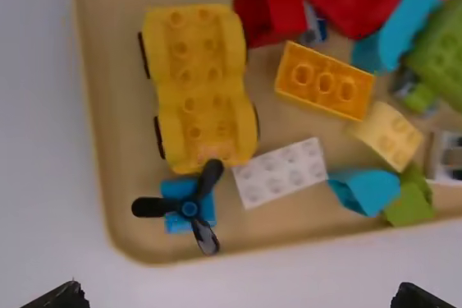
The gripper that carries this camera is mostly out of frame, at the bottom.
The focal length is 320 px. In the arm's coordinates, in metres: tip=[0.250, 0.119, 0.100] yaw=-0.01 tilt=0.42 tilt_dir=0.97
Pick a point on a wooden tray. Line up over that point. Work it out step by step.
Wooden tray: at (105, 189)
Spot straight below the gripper: (196, 222)
Gap right in the picture ≈ -0.055 m
Gap up in the picture ≈ 0.019 m
Picture right, in the arm's axes = (cos(yaw), sin(yaw)) = (cos(-0.01), sin(-0.01)) = (1.000, -0.010)
Picture up, in the arm's axes = (-sin(yaw), cos(yaw)) = (0.010, 1.000)
Move = gap right × picture right + gap up × picture up = -0.055 × (1.000, -0.010) + 0.019 × (0.010, 1.000) = (-0.055, 0.020) m
Goal = tip + move = (0.250, 0.119) + (-0.055, 0.020) = (0.195, 0.139) m
Distance to move = √((-0.055)² + 0.020²) = 0.059 m
Already lined up (within 0.02 m)? 0.059 ≥ 0.02, so no
